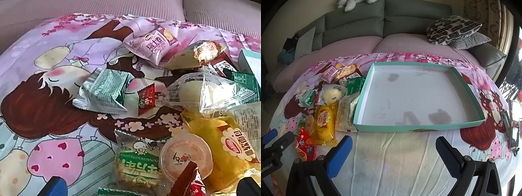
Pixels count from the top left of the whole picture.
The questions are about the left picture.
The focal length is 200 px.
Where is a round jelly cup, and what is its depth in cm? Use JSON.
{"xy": [184, 158], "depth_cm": 17.5}
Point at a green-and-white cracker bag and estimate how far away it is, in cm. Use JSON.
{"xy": [137, 167], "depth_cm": 17.7}
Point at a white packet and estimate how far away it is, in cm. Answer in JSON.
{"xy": [257, 129], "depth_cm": 20.8}
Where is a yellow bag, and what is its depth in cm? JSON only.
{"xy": [230, 155], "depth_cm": 16.7}
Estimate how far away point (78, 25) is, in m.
0.402
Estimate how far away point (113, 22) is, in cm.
41.6
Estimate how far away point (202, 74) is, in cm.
22.0
